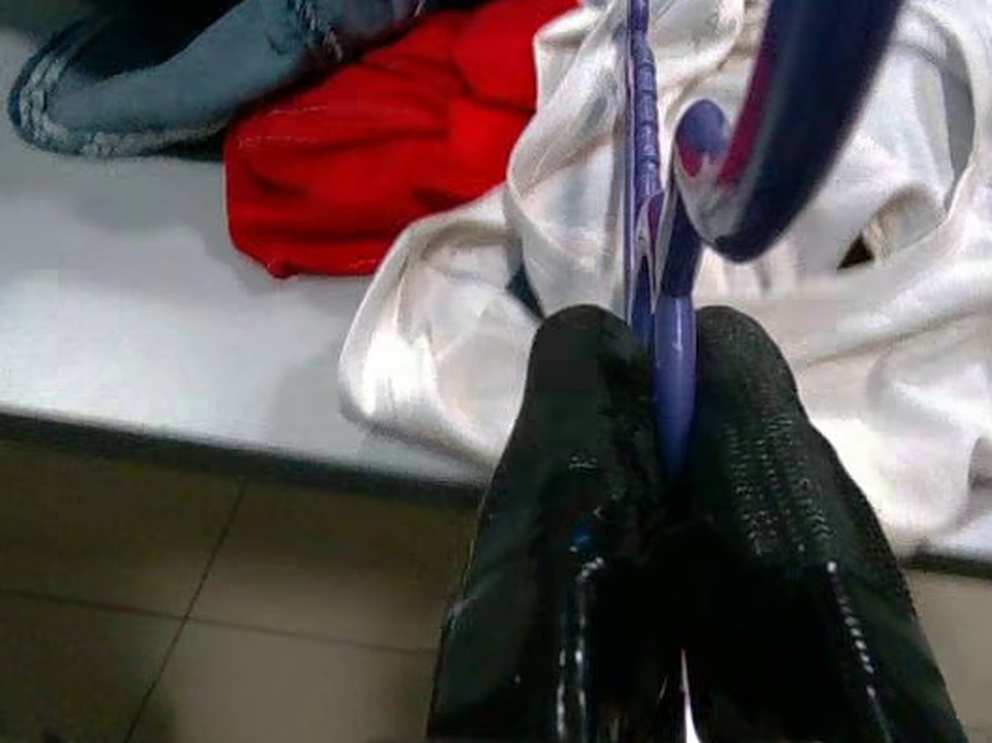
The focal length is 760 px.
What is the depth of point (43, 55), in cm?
30.4
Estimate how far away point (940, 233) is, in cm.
24.9
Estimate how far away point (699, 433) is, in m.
0.069
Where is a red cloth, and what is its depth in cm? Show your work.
Position in the image: (407, 131)
Endpoints: (230, 235), (531, 72)
Apparent size = sqrt((531 - 230)**2 + (235 - 72)**2) = 342 px
Actual size ~ 11.8 cm
Depth = focal length * actual size / apparent size = 760 * 11.8 / 342 = 26.2 cm
